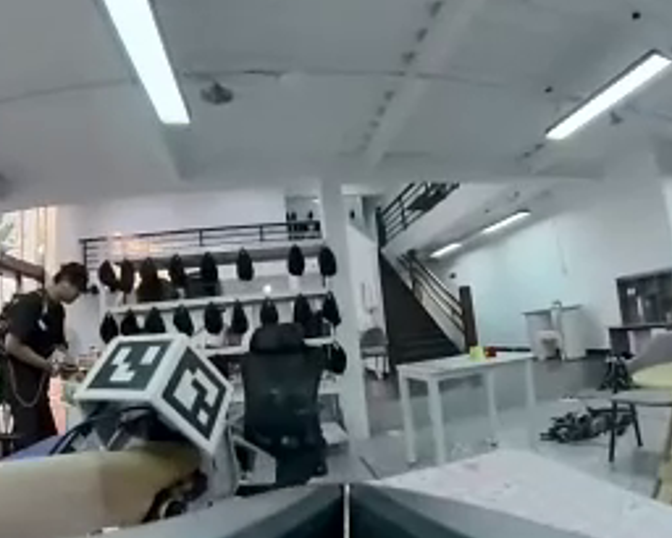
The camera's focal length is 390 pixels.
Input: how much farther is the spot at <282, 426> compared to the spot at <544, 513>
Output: 168 cm.
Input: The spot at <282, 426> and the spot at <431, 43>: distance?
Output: 257 cm.
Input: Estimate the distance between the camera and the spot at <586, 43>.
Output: 247 cm.
